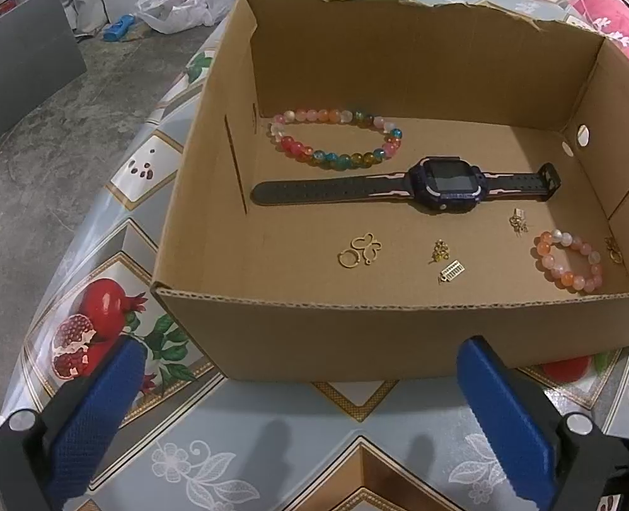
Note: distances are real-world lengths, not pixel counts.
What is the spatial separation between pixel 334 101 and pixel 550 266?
0.590ft

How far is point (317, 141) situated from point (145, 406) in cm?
19.3

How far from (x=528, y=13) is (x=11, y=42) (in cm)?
127.1

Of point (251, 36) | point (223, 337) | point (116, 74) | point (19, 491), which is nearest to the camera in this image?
point (19, 491)

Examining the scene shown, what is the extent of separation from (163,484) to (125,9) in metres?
1.643

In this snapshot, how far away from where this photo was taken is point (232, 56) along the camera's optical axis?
0.169 m

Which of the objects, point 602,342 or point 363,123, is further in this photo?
point 363,123

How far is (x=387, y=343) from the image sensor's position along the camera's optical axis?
0.119 meters

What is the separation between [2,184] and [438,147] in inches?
43.01

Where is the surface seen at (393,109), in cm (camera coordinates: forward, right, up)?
(26.1, 5.8, 10.4)

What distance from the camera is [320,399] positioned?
6.81 inches

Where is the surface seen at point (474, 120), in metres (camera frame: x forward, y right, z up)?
(0.266, 0.123, 0.101)

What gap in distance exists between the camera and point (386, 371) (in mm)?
156

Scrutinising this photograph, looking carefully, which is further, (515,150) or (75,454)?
(515,150)

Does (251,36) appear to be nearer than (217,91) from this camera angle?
No

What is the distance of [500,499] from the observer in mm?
144

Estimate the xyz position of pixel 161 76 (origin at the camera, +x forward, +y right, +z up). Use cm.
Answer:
(100.7, -45.5, 53.2)

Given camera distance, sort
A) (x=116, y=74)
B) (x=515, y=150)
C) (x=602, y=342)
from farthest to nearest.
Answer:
(x=116, y=74)
(x=515, y=150)
(x=602, y=342)

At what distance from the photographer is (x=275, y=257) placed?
209 mm

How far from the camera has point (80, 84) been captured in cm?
101.1

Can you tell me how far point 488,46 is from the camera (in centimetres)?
21.3

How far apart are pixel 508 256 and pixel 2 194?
1.118m

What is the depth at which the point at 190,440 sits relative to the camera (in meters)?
0.161
